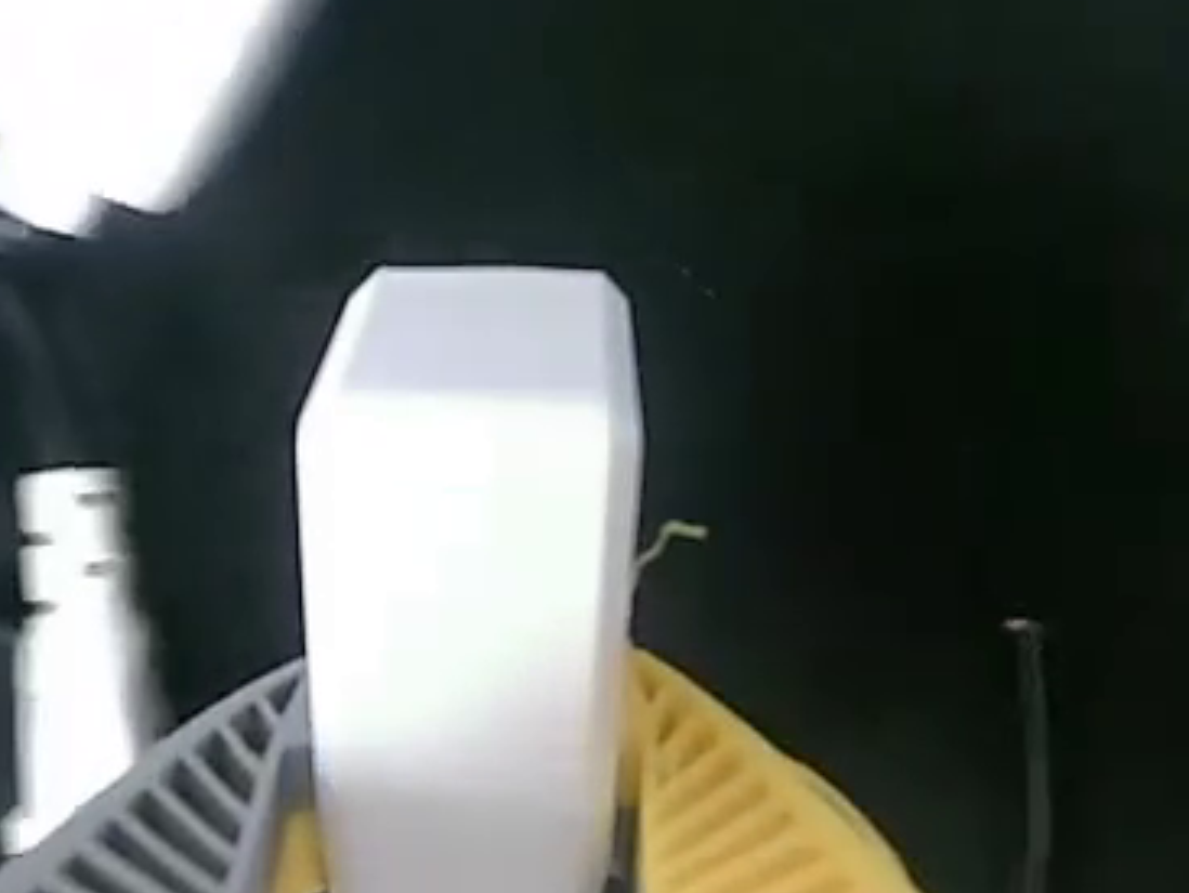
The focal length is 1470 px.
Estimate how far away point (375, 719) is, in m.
0.110
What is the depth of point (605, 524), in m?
0.102
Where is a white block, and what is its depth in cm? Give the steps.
Position in the image: (466, 530)
Opposite edges: (306, 636), (628, 636)
Size in pixels = 628 − 306 = 322 px
True size ≈ 2.4 cm
Distance from the camera = focal length × true size ÷ size in pixels = 1470 × 2.4 ÷ 322 = 11.0 cm
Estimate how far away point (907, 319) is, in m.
0.155
